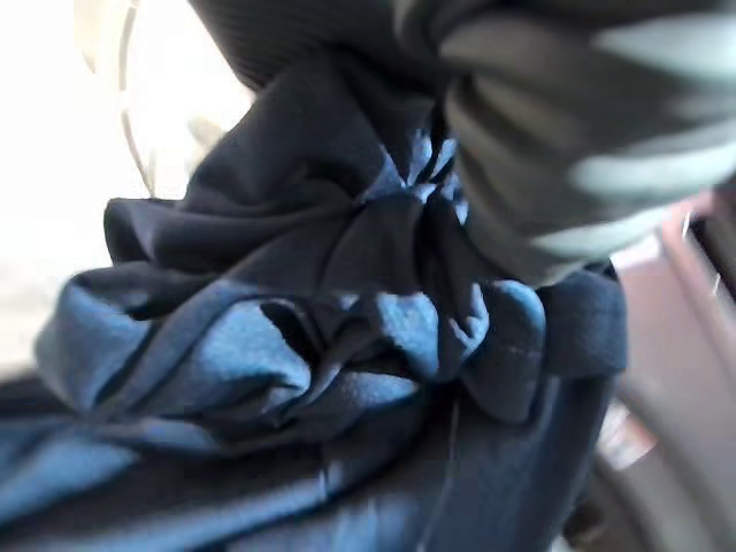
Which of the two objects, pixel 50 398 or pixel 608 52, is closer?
pixel 608 52

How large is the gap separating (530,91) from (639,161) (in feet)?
0.06

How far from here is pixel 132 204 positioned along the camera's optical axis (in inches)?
3.26

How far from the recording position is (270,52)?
0.228 feet

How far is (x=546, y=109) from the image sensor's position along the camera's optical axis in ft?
0.16

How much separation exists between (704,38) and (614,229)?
31 millimetres

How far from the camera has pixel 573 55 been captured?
0.04 metres

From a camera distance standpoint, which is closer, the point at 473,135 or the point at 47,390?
the point at 473,135

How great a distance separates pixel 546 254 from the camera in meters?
0.07

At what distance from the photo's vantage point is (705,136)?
46 mm

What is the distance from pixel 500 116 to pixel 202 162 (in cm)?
6.2

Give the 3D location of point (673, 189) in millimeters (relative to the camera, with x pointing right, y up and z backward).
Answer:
(43, 16, -52)

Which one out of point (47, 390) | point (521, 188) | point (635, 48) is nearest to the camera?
point (635, 48)

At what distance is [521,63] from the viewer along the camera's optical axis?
4.5cm

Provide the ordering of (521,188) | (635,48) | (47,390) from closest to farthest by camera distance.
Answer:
(635,48)
(521,188)
(47,390)

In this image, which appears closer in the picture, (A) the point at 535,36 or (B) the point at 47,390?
(A) the point at 535,36

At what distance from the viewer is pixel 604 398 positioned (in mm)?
84

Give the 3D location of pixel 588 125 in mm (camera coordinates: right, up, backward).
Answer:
(27, 22, -47)

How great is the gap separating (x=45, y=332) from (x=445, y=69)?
97 mm

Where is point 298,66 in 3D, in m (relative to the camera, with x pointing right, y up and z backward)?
(-0.016, 0.046, -0.072)

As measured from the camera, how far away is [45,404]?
0.289ft
